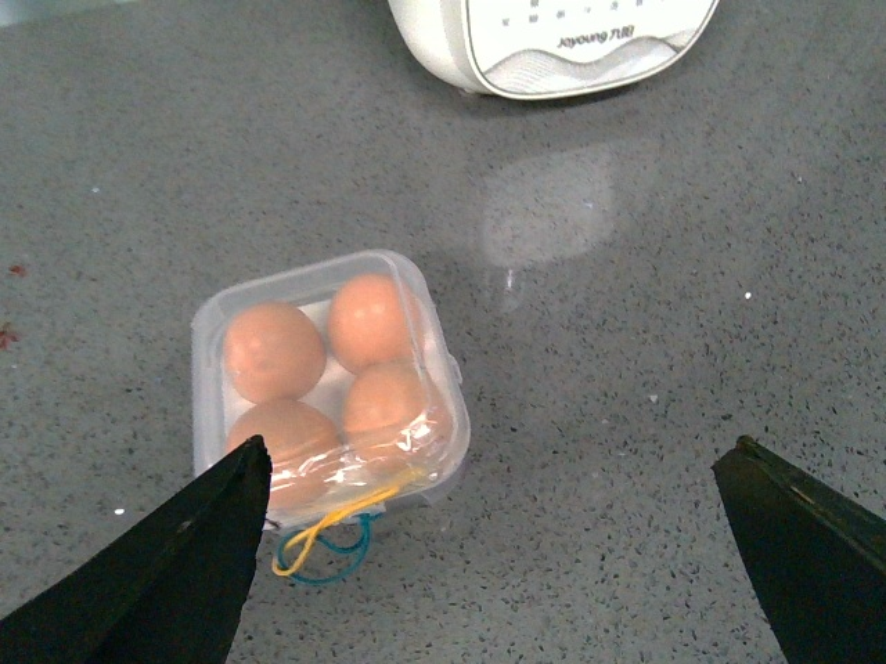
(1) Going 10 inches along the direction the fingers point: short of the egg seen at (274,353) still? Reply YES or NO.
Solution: NO
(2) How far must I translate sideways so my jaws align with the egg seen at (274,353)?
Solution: 2.9 inches left
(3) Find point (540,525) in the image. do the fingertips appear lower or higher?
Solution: higher
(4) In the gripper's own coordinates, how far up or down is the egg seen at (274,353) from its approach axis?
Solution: 1.7 inches down
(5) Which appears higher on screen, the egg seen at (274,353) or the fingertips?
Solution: the egg seen at (274,353)
